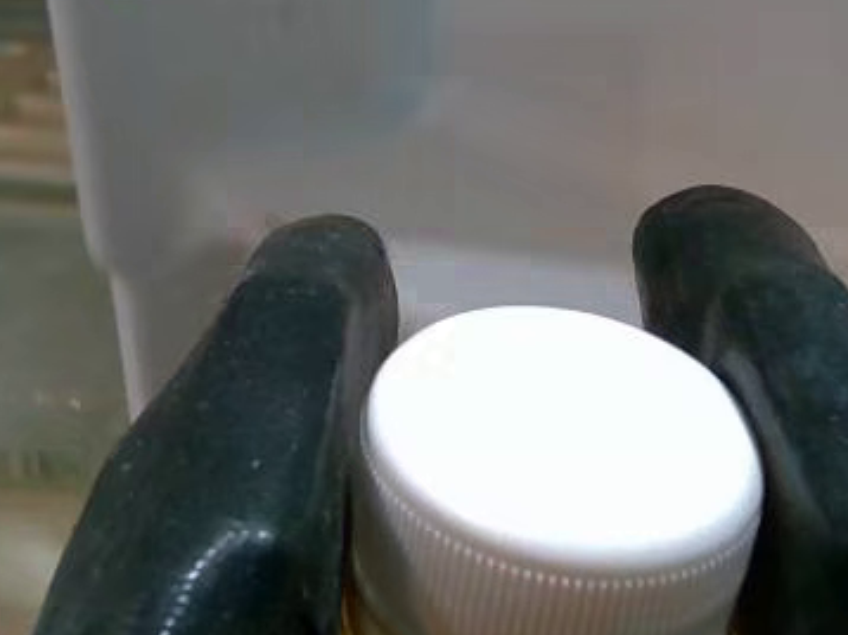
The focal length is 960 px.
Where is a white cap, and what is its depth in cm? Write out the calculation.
Pixel: (557, 484)
Edge pixels: (362, 468), (748, 554)
Size in pixels = sqrt((748 - 362)^2 + (554 - 468)^2) = 395 px
Actual size ≈ 2.5 cm
Depth = focal length * actual size / size in pixels = 960 * 2.5 / 395 = 6.1 cm
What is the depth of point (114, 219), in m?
0.203
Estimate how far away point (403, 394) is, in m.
0.068
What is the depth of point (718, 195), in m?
0.095
